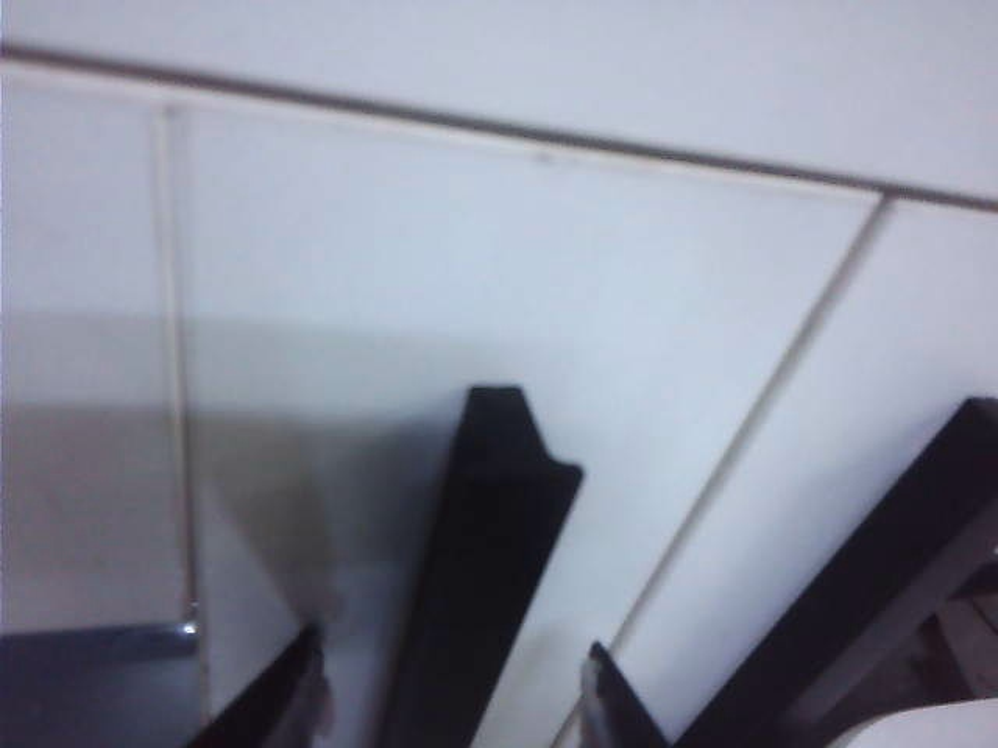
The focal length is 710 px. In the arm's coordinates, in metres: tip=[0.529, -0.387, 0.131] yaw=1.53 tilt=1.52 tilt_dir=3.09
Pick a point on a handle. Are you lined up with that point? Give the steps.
Handle: at (484, 561)
Spot straight below the gripper: (442, 659)
Error right in the image: about 0.002 m
Error up in the image: about -0.004 m
Image right, in the arm's axes = (cos(yaw), sin(yaw)) = (cos(1.53), sin(1.53)) = (0.041, 0.999)
Image up, in the arm's axes = (-sin(yaw), cos(yaw)) = (-0.999, 0.041)
Move = error right * image right + error up * image up = 0.002 * (0.041, 0.999) + (-0.004) * (-0.999, 0.041) = (0.004, 0.002) m
Goal = tip + move = (0.529, -0.387) + (0.004, 0.002) = (0.533, -0.385) m
Distance to move = sqrt(0.004^2 + 0.002^2) = 0.004 m
Lined up (within 0.02 m)? 0.004 < 0.02, so yes
